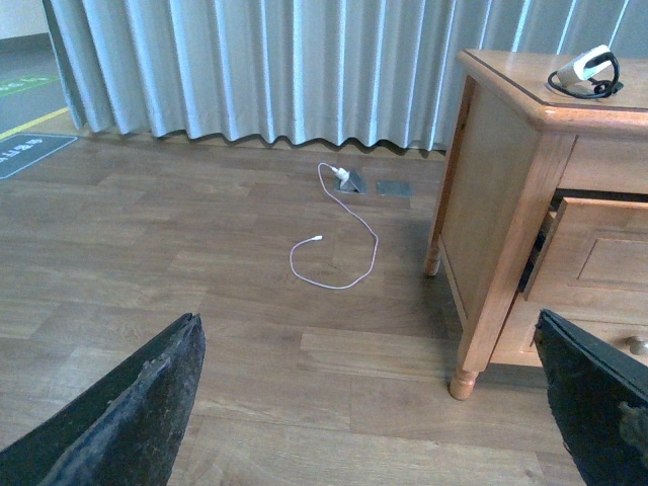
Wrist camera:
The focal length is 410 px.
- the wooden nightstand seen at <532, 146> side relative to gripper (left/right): right
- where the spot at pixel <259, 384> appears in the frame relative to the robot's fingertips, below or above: below
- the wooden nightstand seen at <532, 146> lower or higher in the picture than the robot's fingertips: higher
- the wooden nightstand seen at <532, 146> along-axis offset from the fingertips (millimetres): 365
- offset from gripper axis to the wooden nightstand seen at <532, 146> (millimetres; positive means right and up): 223, -54
